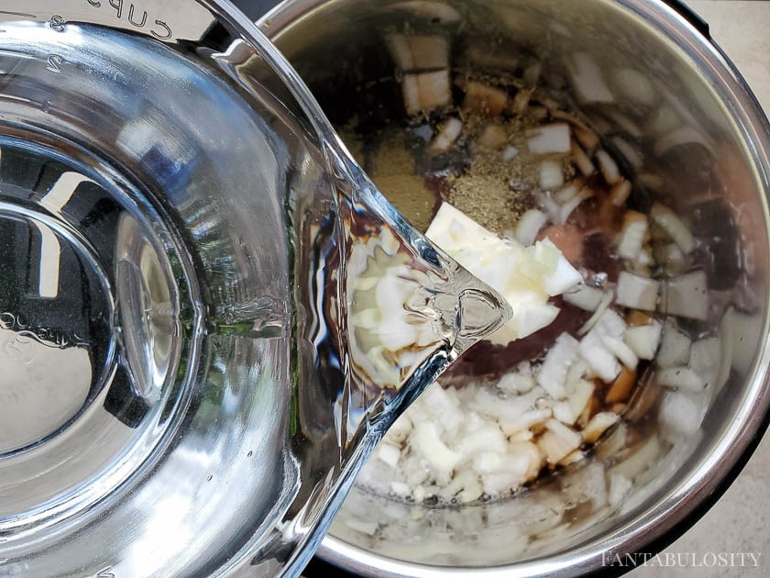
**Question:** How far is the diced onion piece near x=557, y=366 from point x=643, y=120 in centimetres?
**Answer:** approximately 10.3 cm

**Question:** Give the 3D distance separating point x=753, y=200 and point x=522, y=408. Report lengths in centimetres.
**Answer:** approximately 12.0 cm

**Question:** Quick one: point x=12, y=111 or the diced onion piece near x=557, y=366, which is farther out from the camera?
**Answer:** the diced onion piece near x=557, y=366

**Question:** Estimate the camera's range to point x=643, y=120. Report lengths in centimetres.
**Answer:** approximately 39.3 cm

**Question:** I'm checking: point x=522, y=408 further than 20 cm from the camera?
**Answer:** yes

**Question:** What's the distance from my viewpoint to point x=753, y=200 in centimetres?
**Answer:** approximately 36.0 cm

